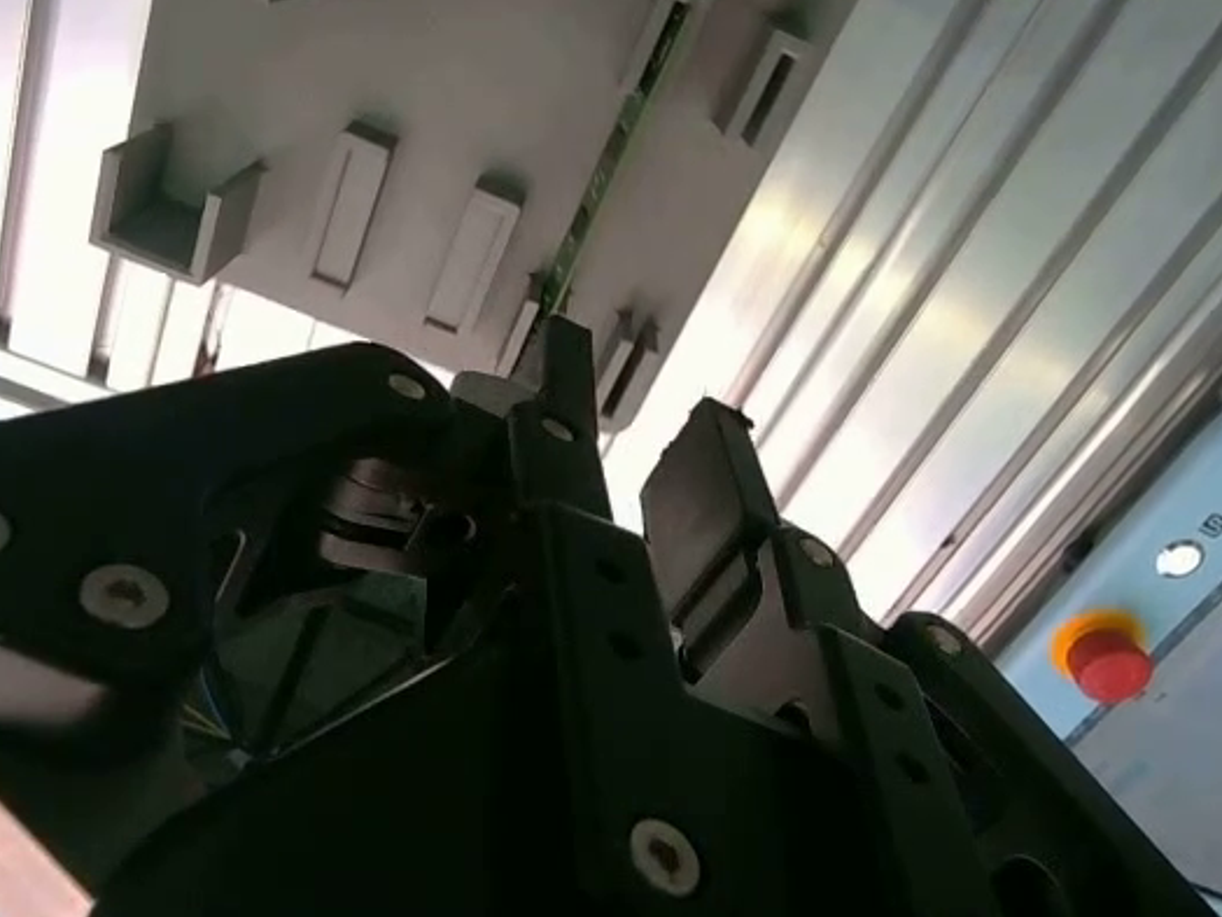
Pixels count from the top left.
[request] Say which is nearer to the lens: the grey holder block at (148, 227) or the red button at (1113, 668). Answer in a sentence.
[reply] Between the grey holder block at (148, 227) and the red button at (1113, 668), the one closer to the camera is the grey holder block.
